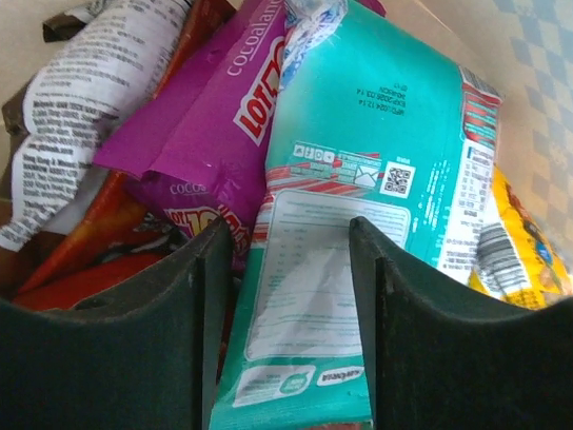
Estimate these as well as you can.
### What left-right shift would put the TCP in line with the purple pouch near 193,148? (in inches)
left 1.3 in

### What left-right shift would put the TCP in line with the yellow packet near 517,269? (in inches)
right 4.0 in

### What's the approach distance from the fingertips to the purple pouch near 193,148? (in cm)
1.4 cm

